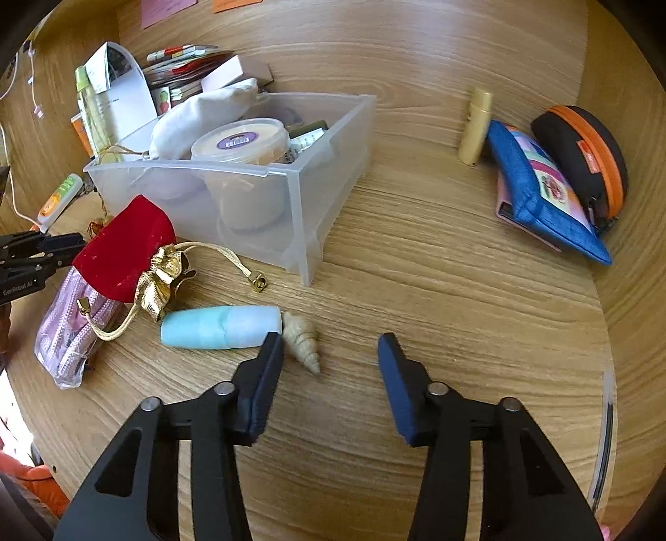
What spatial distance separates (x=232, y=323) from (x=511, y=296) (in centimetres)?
18.1

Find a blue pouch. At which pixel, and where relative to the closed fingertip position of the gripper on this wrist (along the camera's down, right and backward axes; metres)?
(541, 187), offset (-0.105, 0.163, -0.010)

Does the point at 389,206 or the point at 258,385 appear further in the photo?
the point at 389,206

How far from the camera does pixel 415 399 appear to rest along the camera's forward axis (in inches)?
2.81

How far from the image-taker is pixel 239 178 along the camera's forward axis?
0.11 metres

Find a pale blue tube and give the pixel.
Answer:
(220, 328)

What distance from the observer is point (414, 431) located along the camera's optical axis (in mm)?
61

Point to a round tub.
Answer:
(241, 139)

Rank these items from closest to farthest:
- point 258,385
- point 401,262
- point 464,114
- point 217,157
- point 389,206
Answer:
point 258,385, point 217,157, point 401,262, point 389,206, point 464,114

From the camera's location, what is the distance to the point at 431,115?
27.4cm

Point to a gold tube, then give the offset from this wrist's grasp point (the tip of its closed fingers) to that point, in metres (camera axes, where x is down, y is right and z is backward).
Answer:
(475, 126), offset (-0.208, 0.166, -0.094)

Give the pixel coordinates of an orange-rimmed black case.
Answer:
(587, 158)

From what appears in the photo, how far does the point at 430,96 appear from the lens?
9.95 inches

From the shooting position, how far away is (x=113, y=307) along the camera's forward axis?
0.13 meters

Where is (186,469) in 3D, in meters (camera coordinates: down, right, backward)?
(0.096, -0.071, -0.085)

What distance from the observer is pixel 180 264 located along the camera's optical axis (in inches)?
5.16

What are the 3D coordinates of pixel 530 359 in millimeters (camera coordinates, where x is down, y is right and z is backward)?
(53, 127, -118)

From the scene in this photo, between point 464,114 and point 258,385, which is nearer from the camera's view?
point 258,385

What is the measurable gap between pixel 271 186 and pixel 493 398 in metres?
0.16

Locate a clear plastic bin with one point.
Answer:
[308,195]

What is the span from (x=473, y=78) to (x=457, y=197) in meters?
0.18

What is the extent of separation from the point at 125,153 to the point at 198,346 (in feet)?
0.75

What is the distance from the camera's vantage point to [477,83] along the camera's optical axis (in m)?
0.21
